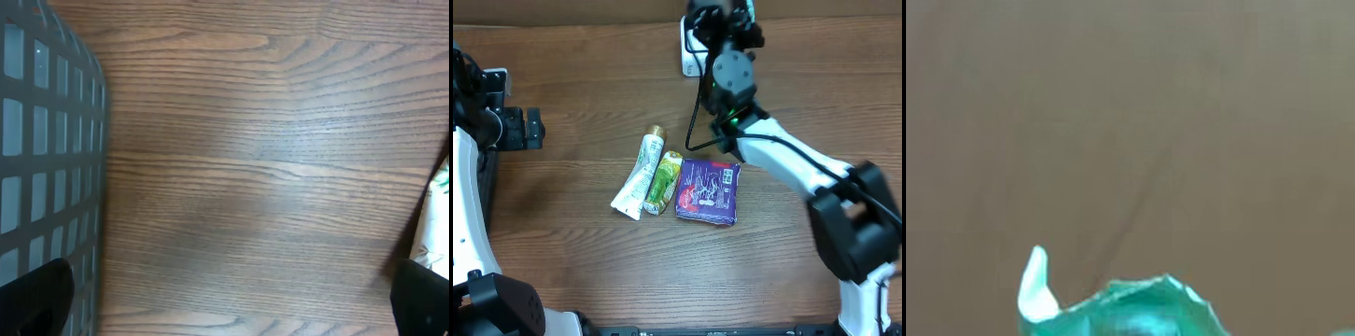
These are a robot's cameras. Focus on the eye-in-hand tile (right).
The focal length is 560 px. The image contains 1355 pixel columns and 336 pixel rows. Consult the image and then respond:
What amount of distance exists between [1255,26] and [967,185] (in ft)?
0.558

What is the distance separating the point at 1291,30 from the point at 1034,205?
0.165 metres

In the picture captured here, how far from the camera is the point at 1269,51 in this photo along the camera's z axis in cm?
29.5

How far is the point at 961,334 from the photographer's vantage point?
0.322 metres

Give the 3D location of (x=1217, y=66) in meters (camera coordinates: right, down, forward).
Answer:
(0.047, -0.053, 0.294)

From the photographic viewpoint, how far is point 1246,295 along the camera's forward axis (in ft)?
1.061

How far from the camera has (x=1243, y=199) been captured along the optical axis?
1.017ft

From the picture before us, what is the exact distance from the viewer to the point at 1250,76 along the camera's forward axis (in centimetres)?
29.7

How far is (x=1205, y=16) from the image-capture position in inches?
11.38

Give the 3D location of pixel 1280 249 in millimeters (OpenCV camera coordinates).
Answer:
(88, 48, 318)

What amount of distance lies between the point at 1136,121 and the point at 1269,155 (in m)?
0.076

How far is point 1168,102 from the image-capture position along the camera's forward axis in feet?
0.973

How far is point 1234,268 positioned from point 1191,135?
0.083 metres

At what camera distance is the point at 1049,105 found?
29.4cm

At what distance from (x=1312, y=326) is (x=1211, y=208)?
10.3cm

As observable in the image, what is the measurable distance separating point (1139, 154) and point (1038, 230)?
68 mm

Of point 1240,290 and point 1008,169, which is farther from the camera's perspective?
point 1240,290

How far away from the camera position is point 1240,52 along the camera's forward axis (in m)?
0.294

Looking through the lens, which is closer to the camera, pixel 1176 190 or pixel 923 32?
pixel 923 32

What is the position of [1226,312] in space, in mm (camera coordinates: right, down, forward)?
(57, 86, 324)
